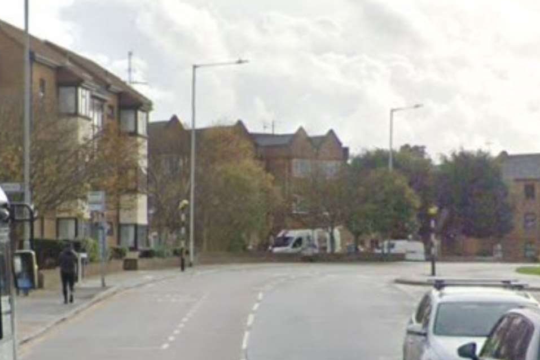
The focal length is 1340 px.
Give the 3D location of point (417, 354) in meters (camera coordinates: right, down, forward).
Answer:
(1.79, 2.12, 16.34)

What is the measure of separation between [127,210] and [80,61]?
10276 mm

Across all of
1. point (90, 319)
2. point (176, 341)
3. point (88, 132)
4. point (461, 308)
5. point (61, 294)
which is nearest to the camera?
point (461, 308)

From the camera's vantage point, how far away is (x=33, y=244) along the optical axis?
150ft

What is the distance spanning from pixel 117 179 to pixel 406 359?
3240 centimetres

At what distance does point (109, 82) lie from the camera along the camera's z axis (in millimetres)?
70523

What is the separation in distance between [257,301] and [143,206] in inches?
1481

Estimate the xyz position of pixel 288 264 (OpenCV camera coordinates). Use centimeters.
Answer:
(104, 488, 7720)

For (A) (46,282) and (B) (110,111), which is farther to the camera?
(B) (110,111)

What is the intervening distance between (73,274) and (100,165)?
9.93m

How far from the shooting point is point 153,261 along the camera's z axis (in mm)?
63863

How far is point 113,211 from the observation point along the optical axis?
67.2m

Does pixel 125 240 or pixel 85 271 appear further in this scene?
pixel 125 240

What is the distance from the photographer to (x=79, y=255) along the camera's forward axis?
44.8 meters

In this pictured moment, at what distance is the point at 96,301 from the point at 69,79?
82.5 feet

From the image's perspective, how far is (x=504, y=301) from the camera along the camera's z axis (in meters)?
16.4

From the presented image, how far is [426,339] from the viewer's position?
1582 centimetres

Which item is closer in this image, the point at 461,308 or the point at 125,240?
the point at 461,308

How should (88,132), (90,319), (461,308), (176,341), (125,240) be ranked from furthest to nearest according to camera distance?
(125,240), (88,132), (90,319), (176,341), (461,308)

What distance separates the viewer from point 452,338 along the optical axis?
15735mm

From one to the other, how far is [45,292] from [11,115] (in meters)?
5.62

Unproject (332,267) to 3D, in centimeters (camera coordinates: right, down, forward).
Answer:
(333, 471, 7211)

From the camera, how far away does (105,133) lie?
4931 cm
